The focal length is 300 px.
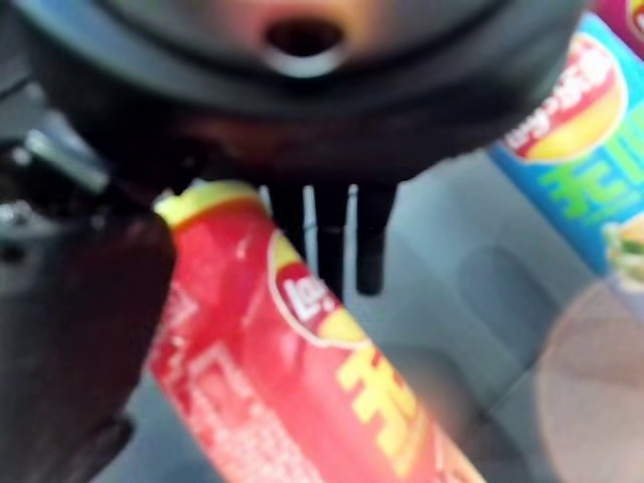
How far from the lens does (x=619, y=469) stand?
0.147 m

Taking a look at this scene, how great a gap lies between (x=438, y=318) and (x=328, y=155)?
236 millimetres

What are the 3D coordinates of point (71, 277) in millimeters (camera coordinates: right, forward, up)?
(-47, 57, -5)

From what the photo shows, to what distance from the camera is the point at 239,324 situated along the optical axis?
0.090 meters

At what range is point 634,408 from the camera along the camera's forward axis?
0.160 m

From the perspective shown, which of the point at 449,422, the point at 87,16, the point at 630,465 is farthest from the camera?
the point at 449,422

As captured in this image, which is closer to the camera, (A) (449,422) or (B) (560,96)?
(B) (560,96)

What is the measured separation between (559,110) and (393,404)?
16.9 cm

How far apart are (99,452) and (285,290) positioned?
6.2 centimetres

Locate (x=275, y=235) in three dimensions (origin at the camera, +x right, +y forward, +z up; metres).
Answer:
(-0.016, 0.106, 0.006)

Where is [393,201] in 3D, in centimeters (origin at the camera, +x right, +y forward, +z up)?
(2.7, 11.1, 1.9)

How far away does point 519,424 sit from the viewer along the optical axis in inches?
8.44

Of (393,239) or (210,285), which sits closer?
(210,285)

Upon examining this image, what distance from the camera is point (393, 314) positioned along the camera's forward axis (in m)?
0.262

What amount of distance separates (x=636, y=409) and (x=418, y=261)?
161mm

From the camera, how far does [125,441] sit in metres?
0.086

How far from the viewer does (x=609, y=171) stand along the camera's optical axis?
151 mm

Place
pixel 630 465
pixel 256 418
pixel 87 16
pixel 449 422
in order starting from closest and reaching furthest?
pixel 87 16 → pixel 256 418 → pixel 630 465 → pixel 449 422

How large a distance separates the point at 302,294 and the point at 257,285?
14mm

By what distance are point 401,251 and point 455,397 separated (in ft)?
0.422

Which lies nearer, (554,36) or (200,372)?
(554,36)

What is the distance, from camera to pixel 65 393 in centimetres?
6.4

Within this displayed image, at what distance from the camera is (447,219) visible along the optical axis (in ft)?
0.951
